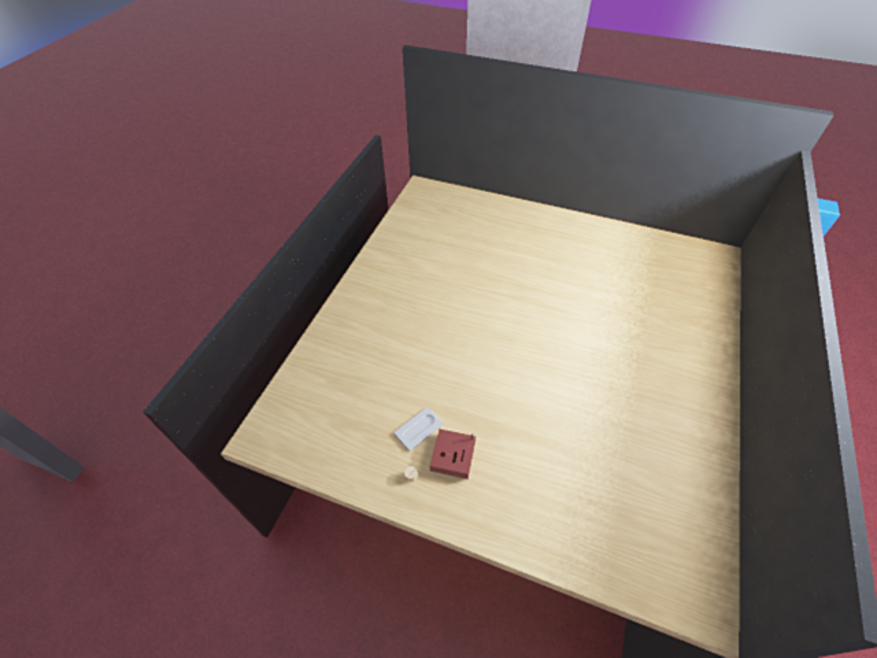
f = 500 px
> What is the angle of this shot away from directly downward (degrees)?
38
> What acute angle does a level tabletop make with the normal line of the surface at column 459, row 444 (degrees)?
88
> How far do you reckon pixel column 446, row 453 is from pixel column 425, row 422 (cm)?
10.1
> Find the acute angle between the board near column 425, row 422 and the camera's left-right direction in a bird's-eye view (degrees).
41
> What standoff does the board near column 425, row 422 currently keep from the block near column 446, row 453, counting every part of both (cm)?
1.0
